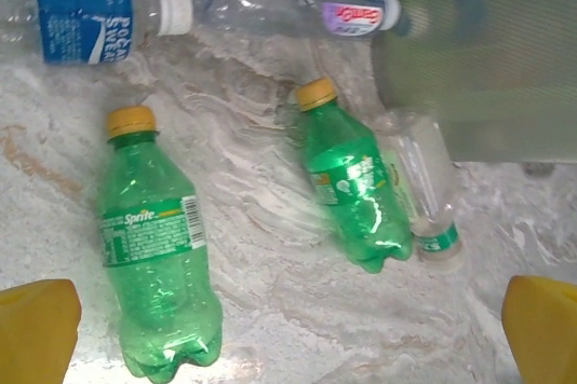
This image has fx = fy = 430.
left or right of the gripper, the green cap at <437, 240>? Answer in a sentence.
That's right.
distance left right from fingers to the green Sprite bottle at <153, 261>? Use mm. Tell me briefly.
Looks like 74 mm left.
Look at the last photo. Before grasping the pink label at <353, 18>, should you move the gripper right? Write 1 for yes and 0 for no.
1
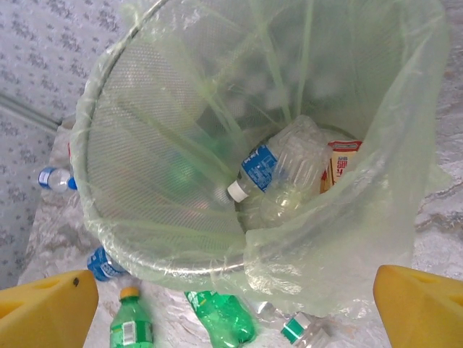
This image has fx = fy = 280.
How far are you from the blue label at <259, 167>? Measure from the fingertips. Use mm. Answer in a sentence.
That's about 328 mm.
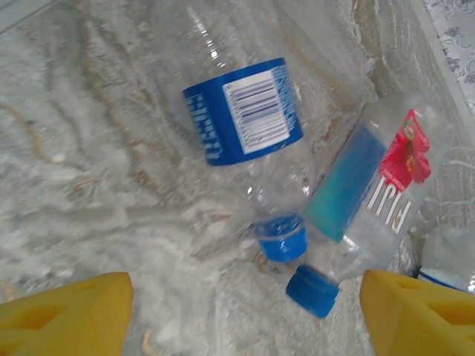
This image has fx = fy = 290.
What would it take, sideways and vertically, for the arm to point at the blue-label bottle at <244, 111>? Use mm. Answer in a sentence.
Move 0 mm left and 42 mm up to align with the blue-label bottle at <244, 111>.
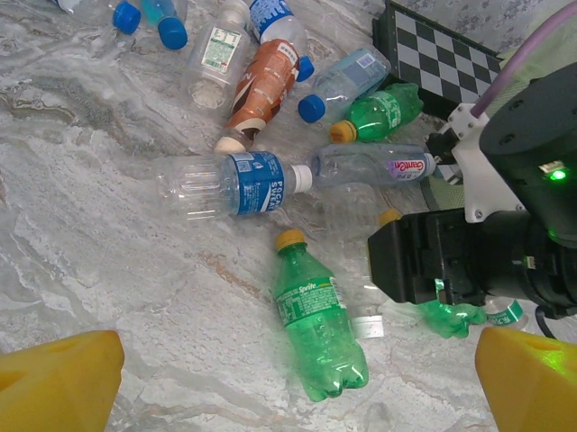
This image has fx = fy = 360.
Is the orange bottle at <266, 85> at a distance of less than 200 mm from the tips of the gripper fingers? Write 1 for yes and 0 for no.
0
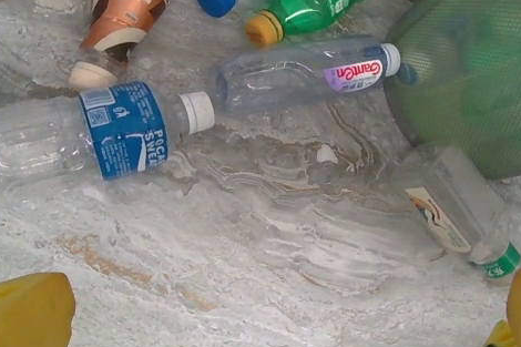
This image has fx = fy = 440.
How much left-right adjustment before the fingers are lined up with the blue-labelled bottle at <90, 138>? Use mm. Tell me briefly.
About 126 mm left.
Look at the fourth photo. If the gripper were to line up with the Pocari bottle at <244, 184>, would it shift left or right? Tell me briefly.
Should be left.
